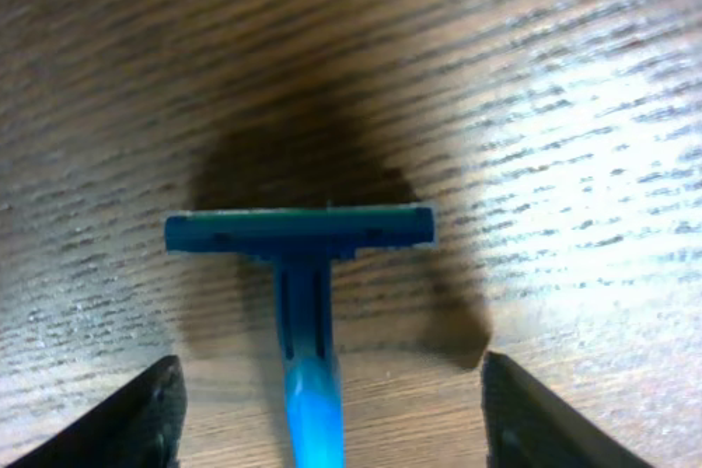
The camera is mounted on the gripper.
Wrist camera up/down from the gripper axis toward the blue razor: up
